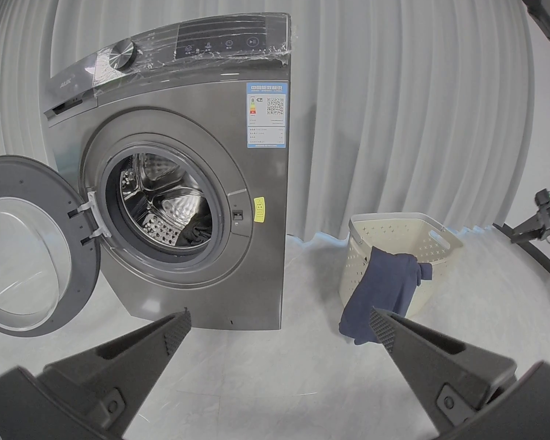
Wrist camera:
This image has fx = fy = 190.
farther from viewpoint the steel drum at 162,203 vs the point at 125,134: the steel drum at 162,203
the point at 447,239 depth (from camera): 54.5 cm
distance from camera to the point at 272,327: 59.9 cm
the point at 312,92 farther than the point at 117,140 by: 42.1 cm
